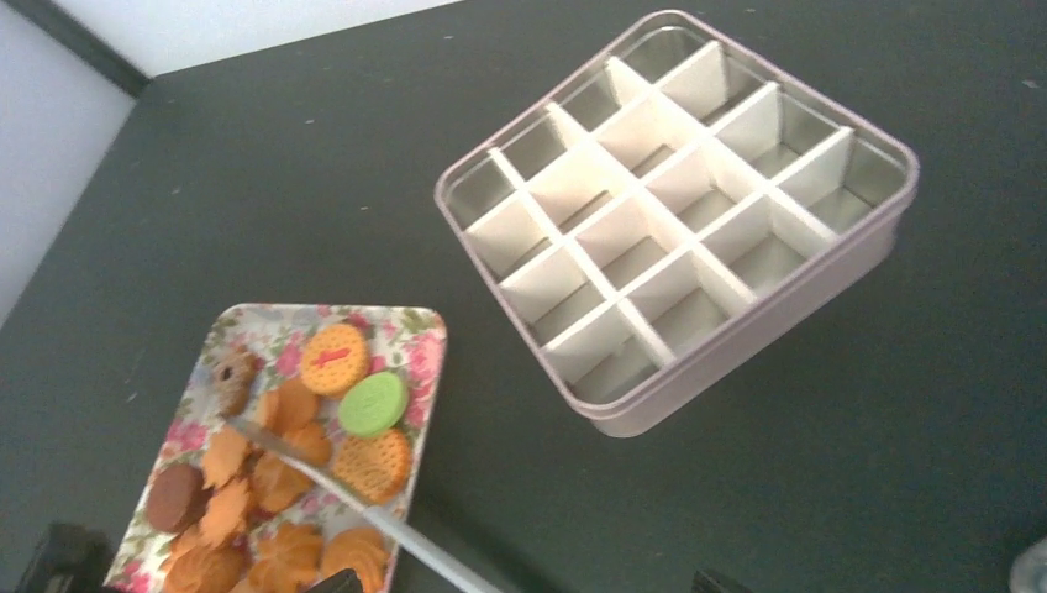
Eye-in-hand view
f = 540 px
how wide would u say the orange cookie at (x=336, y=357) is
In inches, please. Approximately 2.0 inches.
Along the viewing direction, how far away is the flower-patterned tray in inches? Maybe 15.8 inches.
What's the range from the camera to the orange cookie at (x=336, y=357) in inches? Close to 13.8 inches.
